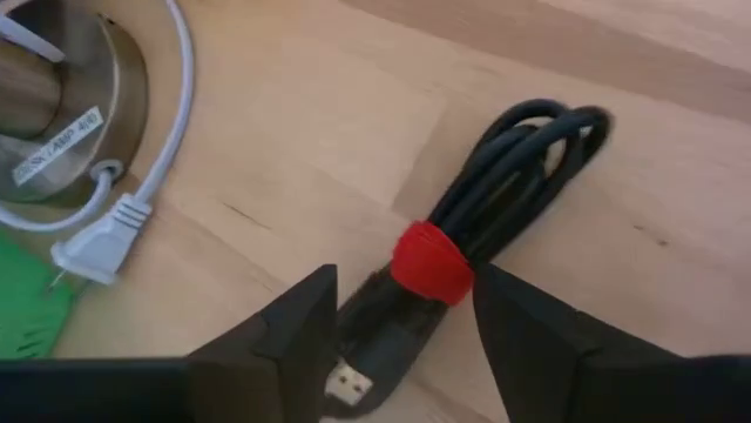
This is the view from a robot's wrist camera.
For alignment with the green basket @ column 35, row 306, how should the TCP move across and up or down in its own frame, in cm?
14.8 left; 3.4 down
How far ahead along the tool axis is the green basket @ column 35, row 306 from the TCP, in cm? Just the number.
3.6
